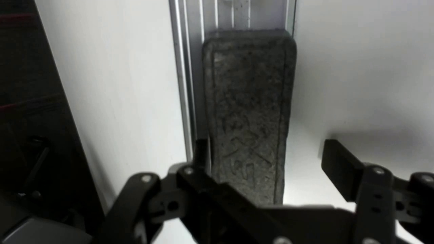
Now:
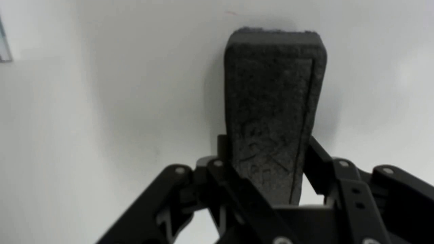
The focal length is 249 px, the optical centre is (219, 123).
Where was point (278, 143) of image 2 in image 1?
moved
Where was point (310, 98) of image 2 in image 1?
moved
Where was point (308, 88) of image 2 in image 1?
moved
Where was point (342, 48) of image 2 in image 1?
out of view
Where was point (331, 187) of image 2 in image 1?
on the gripper
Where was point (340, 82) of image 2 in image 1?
out of view
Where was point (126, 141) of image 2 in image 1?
out of view
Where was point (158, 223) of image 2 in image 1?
on the gripper
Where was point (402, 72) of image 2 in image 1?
out of view
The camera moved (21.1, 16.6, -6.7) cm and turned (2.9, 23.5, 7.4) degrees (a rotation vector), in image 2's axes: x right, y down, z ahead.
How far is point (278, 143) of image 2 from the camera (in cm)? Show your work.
Same point in image 1: it moved, so can't triangulate
Depth by eye ≈ 14.4 cm
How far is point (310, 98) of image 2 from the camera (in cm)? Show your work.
Same point in image 1: it moved, so can't triangulate
Depth by eye ≈ 12.9 cm
